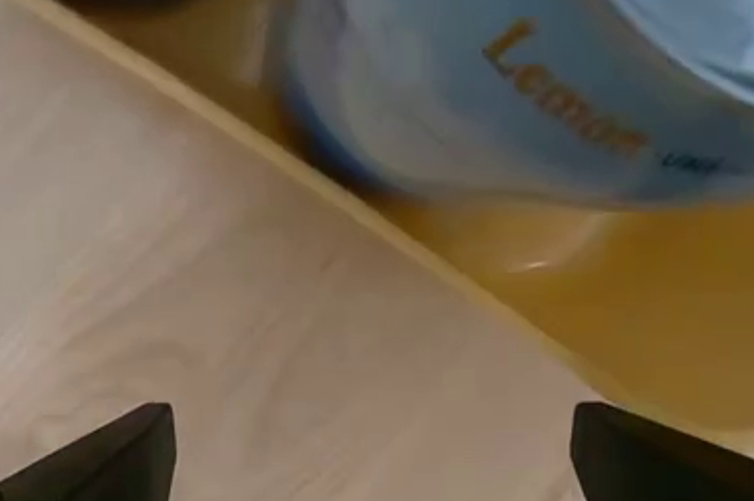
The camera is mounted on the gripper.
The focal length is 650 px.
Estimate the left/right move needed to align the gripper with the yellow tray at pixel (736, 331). 10.7 cm right
